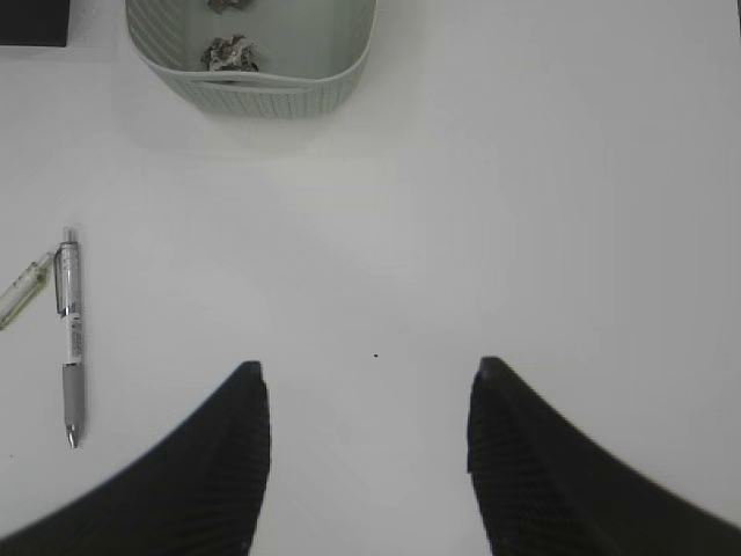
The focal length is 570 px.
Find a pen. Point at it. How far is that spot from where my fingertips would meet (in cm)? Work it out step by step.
Where the fingertips would meet: pixel (367, 375), depth ≈ 12.1 cm
Pen: pixel (67, 255), depth ≈ 39.9 cm
Forward = object depth − fingertip depth = 39.9 − 12.1 = 27.8 cm
Right of the fingertips ≈ -21.1 cm
Down from the fingertips ≈ -2.6 cm
Total distance = √(forward² + right² + down²) = √(27.8² + (-21.1)² + (-2.6)²) = 35.0 cm
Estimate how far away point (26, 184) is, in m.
0.415
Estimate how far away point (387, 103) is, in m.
0.439
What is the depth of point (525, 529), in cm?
8.5
